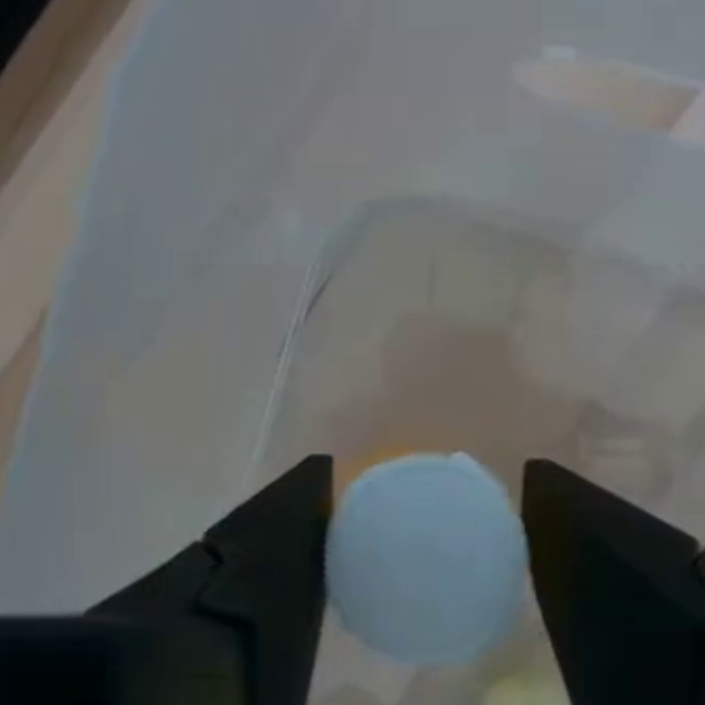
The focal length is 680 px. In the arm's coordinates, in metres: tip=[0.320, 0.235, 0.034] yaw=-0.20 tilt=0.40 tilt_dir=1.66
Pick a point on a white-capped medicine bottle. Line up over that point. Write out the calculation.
White-capped medicine bottle: at (427, 557)
Spot straight below the gripper: (442, 497)
Gap right in the image ≈ -0.001 m
Gap up in the image ≈ -0.005 m
Image right, in the arm's axes = (cos(yaw), sin(yaw)) = (cos(-0.20), sin(-0.20)) = (0.980, -0.199)
Image up, in the arm's axes = (-sin(yaw), cos(yaw)) = (0.199, 0.980)
Move = gap right · image right + gap up · image up = -0.001 · (0.980, -0.199) + (-0.005) · (0.199, 0.980) = (-0.002, -0.005) m
Goal = tip + move = (0.320, 0.235) + (-0.002, -0.005) = (0.318, 0.230) m
Distance to move = √((-0.002)² + (-0.005)²) = 0.005 m
Lined up already (within 0.02 m)? 0.005 < 0.02, so yes
